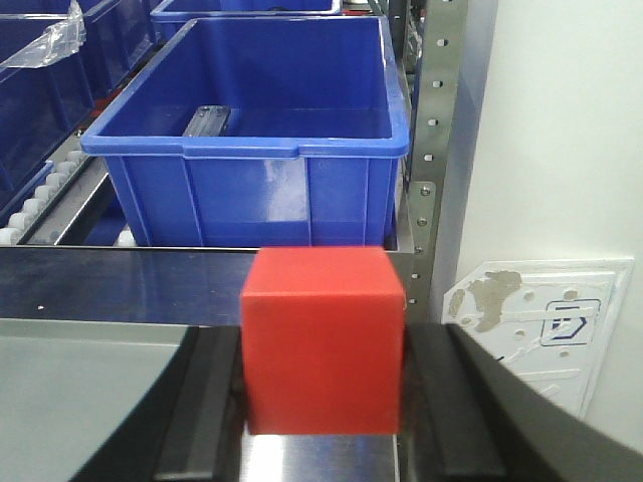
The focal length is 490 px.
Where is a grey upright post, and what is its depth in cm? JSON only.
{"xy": [433, 119], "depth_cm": 65.8}
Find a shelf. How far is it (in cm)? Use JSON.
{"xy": [130, 280], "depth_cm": 54.0}
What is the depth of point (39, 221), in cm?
66.5
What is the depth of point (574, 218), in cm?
80.4
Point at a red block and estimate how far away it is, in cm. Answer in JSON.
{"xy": [325, 332], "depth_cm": 10.5}
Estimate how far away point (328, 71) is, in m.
0.920
